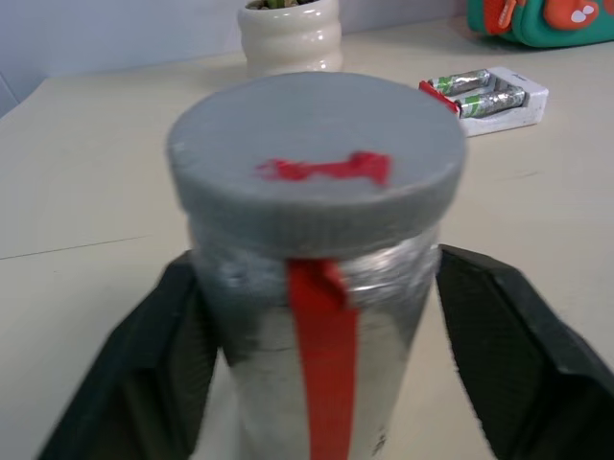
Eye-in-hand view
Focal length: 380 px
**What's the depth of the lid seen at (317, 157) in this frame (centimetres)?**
5.9 cm

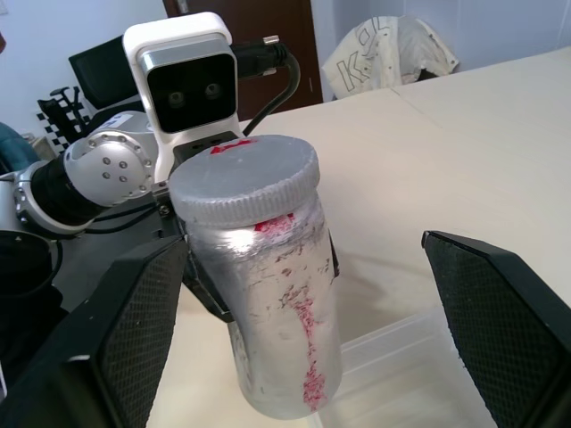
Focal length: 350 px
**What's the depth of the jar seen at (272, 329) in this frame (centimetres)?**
11.5 cm

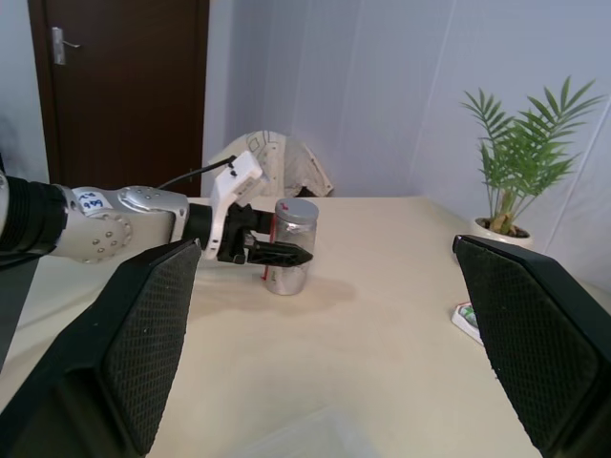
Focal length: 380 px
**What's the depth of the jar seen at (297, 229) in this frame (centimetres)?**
41.9 cm

